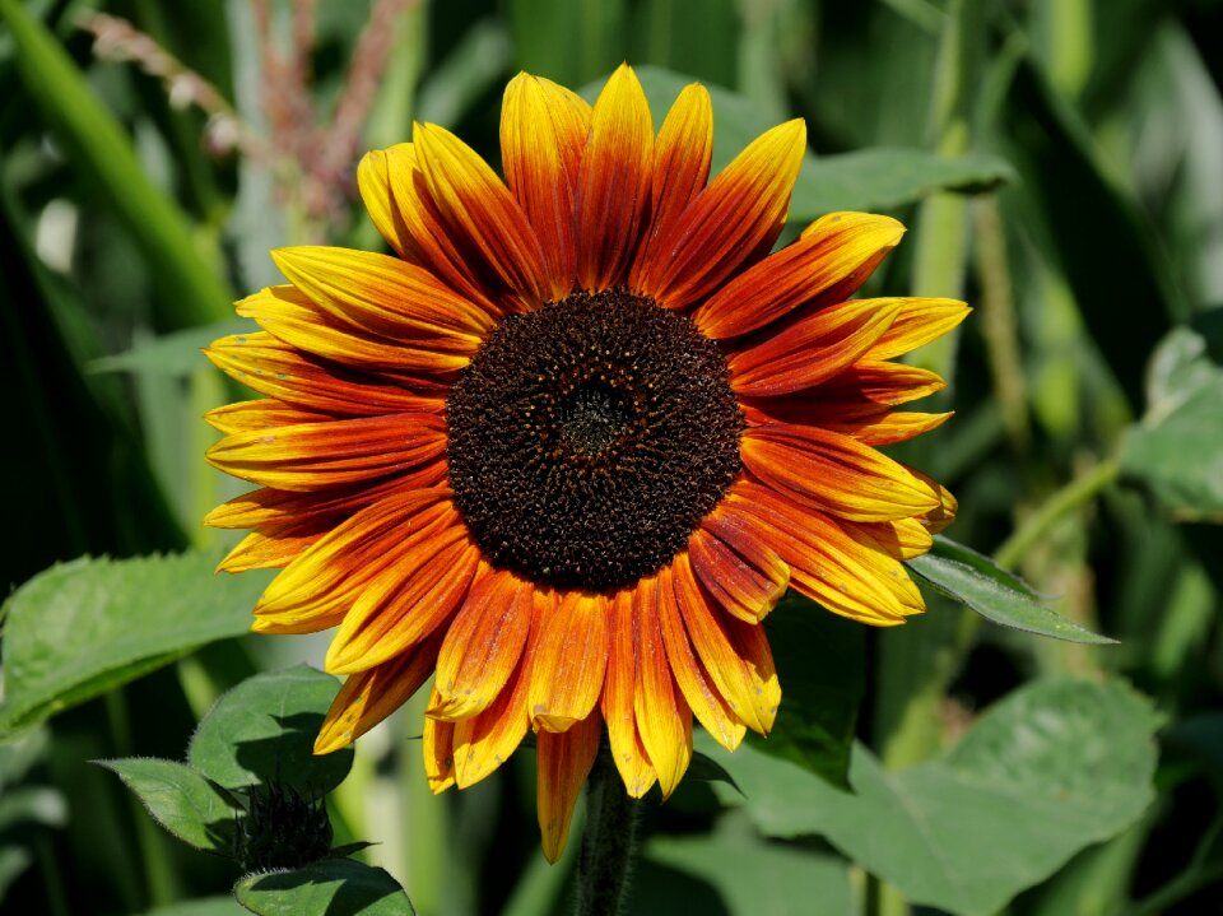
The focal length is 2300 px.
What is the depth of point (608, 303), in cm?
46.0
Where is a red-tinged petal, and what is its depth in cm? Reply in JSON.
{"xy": [314, 380], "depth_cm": 45.0}
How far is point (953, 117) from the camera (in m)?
0.588
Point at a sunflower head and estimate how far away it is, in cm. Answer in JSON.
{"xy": [577, 436], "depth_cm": 46.7}
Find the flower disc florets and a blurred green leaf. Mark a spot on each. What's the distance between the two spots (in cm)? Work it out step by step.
Flower disc florets: pixel (591, 440), depth ≈ 46.6 cm
Blurred green leaf: pixel (995, 591), depth ≈ 42.5 cm
Gap across the image ≈ 8.0 cm
Depth gap = 46.6 - 42.5 = 4.1 cm
Total distance = √(gap across the image² + depth gap²) = √(8.0² + 4.1²) = 9.0 cm
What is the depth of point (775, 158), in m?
0.434
